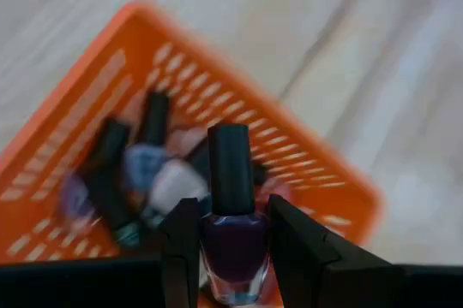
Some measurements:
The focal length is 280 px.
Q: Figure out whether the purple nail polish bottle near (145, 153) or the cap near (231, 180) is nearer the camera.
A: cap
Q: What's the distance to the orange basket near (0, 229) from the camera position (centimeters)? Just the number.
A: 10.6
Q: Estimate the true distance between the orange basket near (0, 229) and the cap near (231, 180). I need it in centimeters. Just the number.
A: 9.1
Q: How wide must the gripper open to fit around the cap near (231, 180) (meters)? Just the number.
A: 0.014
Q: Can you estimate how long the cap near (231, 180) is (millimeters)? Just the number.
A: 30
